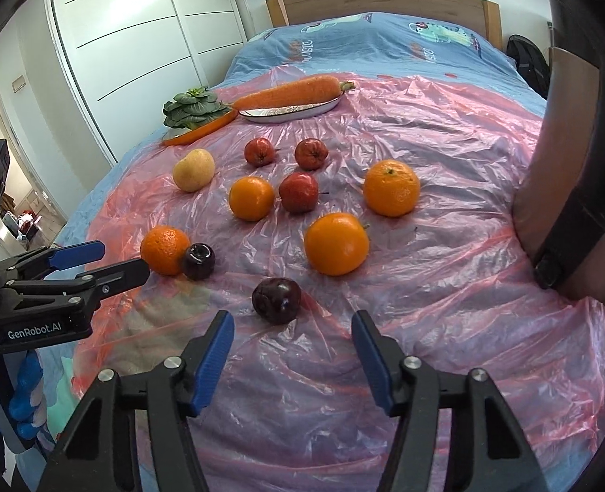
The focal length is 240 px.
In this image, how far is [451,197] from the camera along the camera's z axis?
167mm

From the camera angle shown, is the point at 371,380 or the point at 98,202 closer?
the point at 371,380

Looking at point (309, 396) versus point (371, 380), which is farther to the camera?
point (309, 396)

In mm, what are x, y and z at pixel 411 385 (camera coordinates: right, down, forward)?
(36, 45, 64)

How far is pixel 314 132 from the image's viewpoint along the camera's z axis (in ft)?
0.90

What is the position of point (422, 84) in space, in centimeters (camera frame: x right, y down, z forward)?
(23.0, -30.5, 34.2)

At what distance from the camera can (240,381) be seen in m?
0.11

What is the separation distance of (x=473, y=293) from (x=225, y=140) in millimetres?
342

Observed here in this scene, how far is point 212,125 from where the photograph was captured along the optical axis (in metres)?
0.38

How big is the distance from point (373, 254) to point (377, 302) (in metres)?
0.04

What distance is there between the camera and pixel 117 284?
0.11 meters

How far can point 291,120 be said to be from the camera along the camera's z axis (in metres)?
0.33

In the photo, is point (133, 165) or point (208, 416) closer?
point (208, 416)

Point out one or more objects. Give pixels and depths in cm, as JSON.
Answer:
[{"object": "smooth orange", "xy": [336, 244], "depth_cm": 14.1}]

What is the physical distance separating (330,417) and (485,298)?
0.11 meters

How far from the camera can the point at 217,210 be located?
0.704 feet

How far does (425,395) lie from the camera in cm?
5.6

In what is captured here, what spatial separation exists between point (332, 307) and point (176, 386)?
9.3cm
